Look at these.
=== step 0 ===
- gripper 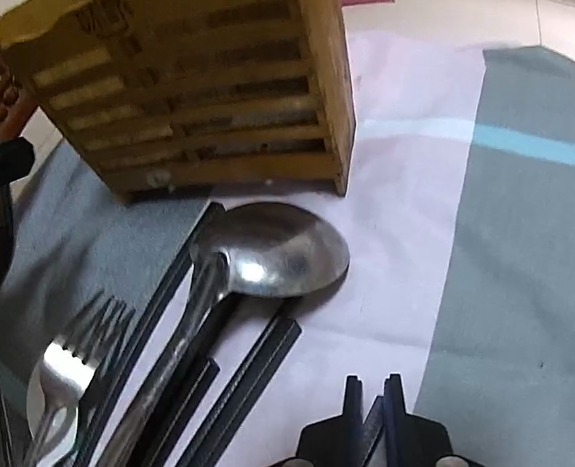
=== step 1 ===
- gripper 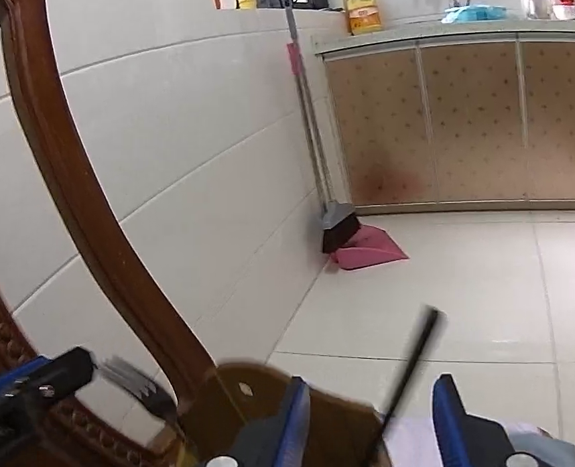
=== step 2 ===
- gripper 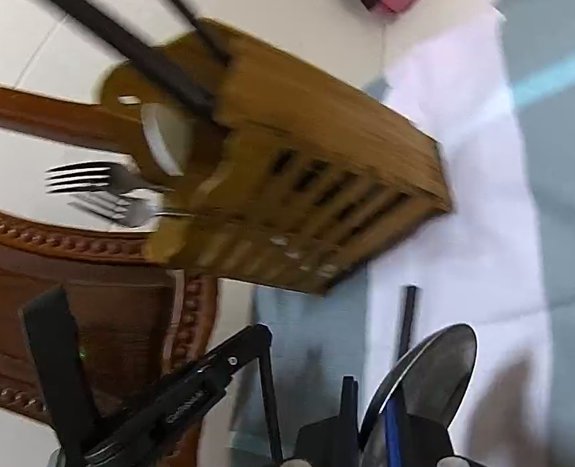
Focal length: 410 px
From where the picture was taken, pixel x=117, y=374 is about 30.9 centimetres away.
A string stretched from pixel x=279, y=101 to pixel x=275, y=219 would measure 7.6 centimetres.
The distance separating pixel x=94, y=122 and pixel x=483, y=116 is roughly 32.9 centimetres.
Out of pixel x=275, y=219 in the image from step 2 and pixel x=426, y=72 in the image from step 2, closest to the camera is pixel x=275, y=219 in the image from step 2.
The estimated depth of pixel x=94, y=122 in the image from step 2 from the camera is 35.2 centimetres.
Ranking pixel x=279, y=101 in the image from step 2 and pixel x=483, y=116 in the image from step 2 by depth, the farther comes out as pixel x=483, y=116 in the image from step 2.
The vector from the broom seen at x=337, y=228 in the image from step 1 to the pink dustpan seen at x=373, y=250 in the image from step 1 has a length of 16.3 centimetres.
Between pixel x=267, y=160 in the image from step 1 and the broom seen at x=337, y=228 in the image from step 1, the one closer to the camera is pixel x=267, y=160 in the image from step 1.
